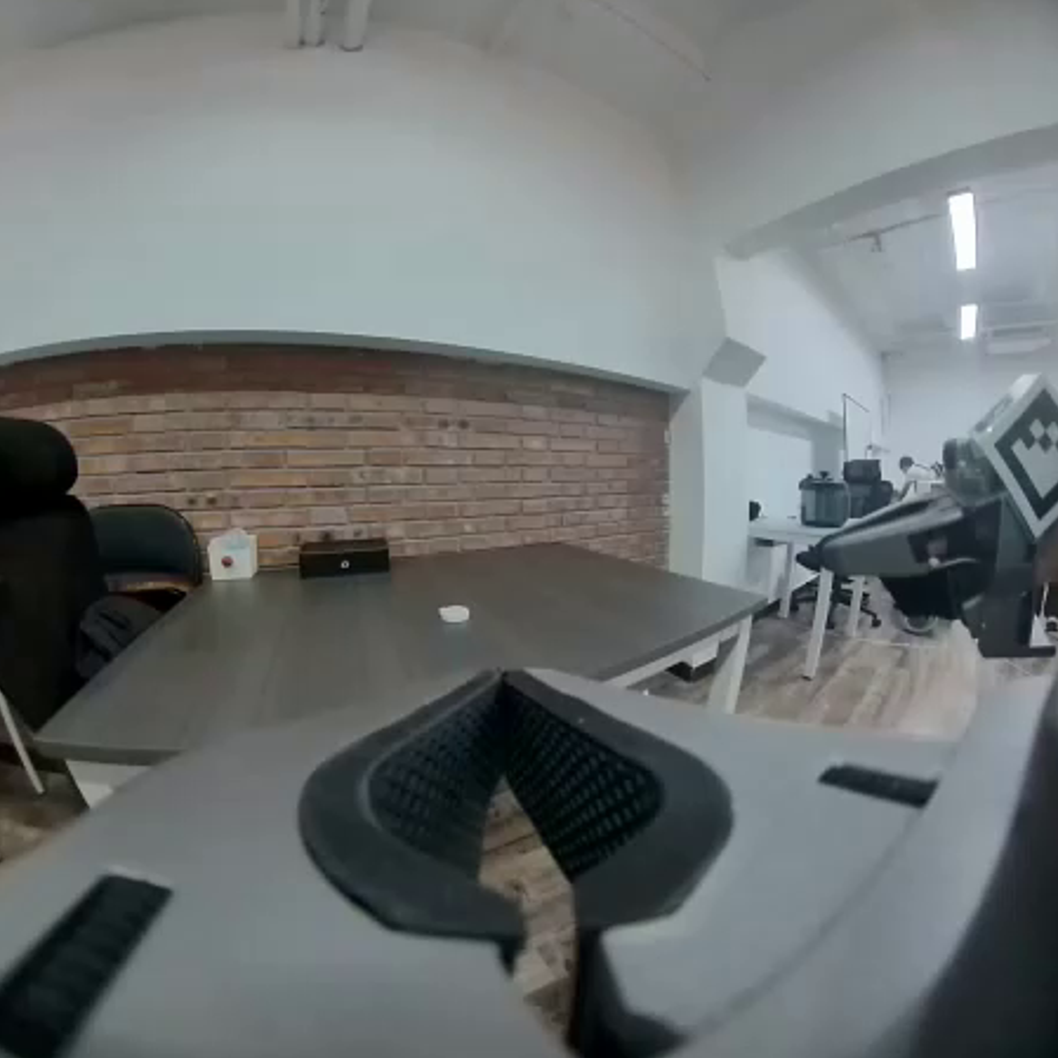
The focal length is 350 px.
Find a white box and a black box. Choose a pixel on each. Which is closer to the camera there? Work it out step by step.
White box: at (234, 559), depth ~ 83.1 cm
Black box: at (345, 559), depth ~ 92.3 cm
Compare the depths: 83.1 < 92.3
Closer to the camera: white box
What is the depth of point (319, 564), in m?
0.896
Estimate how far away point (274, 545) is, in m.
0.968
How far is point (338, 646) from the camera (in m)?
0.512
